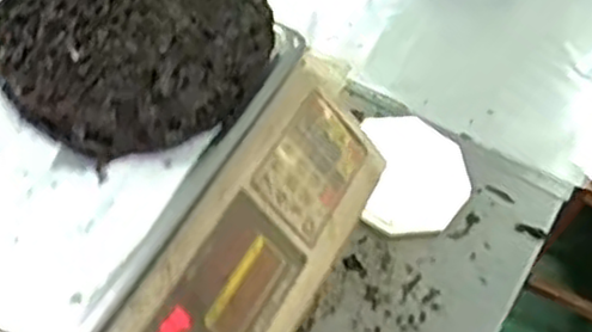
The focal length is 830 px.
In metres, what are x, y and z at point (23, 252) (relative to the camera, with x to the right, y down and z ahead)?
(-0.179, 0.057, 0.526)

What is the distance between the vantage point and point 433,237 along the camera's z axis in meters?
0.875

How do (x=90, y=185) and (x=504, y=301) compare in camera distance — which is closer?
(x=90, y=185)

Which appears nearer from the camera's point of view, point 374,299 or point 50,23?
point 50,23

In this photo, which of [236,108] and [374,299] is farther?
[374,299]

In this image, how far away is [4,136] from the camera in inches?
22.35

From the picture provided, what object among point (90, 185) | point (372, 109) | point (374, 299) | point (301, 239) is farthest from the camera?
point (372, 109)

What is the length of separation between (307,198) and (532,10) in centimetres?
66.1

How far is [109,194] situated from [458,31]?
0.621 meters

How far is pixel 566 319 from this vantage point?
147.2 cm

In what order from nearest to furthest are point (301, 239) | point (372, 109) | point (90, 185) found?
point (90, 185), point (301, 239), point (372, 109)

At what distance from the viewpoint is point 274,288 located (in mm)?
608

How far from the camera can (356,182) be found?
678 mm

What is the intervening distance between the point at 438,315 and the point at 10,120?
470 mm

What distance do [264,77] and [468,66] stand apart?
47.1cm

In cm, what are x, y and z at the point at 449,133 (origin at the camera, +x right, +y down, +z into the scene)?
(17.1, -3.6, 96.4)

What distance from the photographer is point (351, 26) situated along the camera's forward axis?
1.051 meters

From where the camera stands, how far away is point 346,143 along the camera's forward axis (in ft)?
2.215

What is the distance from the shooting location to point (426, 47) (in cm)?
103.9

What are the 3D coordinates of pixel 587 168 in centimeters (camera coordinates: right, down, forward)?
(31.6, 0.4, 94.7)

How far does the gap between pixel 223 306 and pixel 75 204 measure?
12.6cm

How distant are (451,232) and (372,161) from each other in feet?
0.774

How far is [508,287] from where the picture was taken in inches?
34.19
